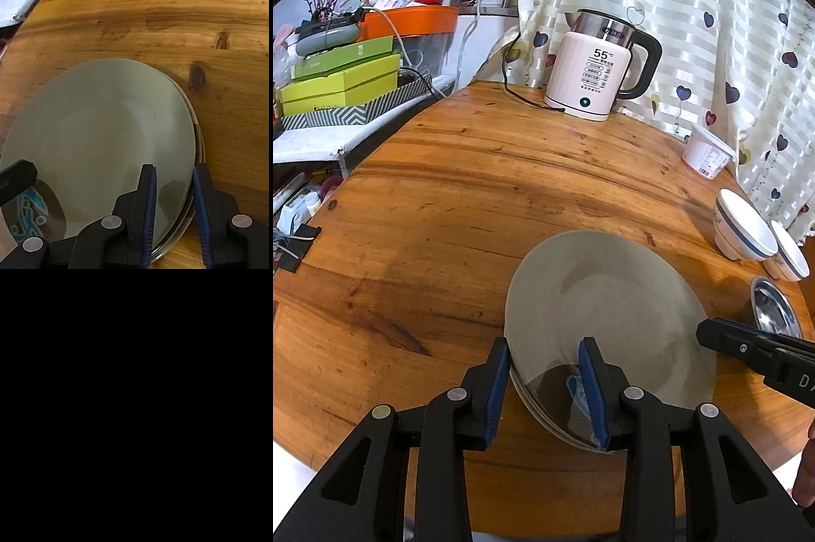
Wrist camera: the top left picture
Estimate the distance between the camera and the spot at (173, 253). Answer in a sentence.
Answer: The spot at (173, 253) lies at roughly 5.7 in from the camera.
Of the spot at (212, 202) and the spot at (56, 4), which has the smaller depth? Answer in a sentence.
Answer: The spot at (212, 202) and the spot at (56, 4) differ in depth, and the closer of them is the spot at (212, 202).
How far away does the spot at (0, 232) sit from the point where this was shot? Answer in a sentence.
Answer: The z-distance from the camera to the spot at (0, 232) is 8.6 in.
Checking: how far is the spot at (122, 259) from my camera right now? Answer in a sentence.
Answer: The spot at (122, 259) sits 2.8 in from the camera.
